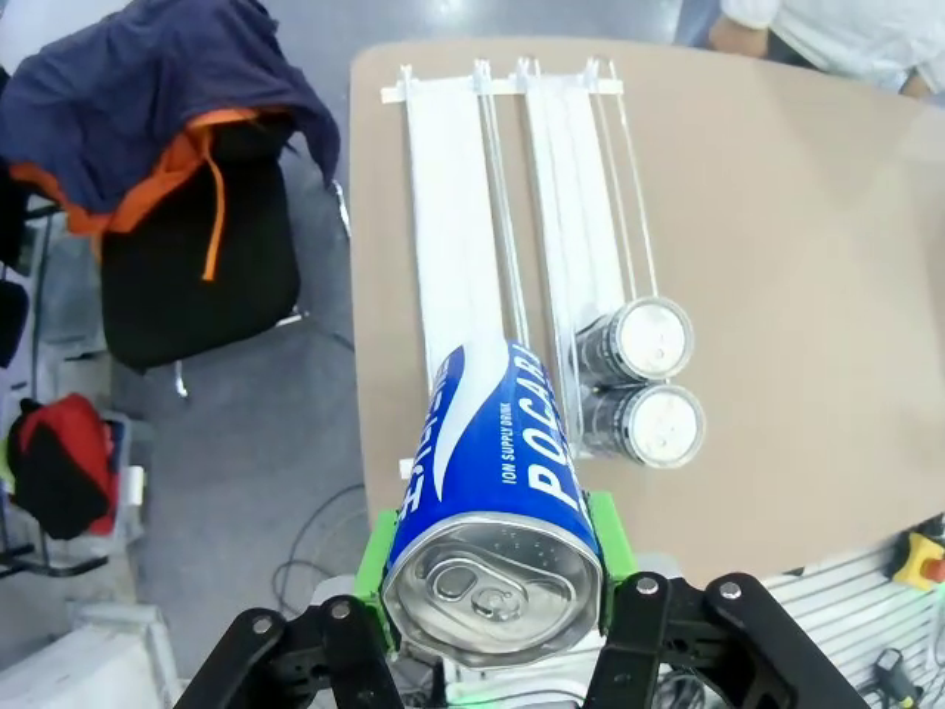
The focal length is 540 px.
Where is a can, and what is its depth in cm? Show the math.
Location: (651, 424)
Opposite edges: (643, 386), (643, 463)
Size in pixels = 463 - 386 = 77 px
True size ~ 5.0 cm
Distance = focal length * true size / size in pixels = 540 * 5.0 / 77 = 35.1 cm
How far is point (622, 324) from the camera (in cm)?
33.8
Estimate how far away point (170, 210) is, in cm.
98.2
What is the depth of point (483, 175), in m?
0.488
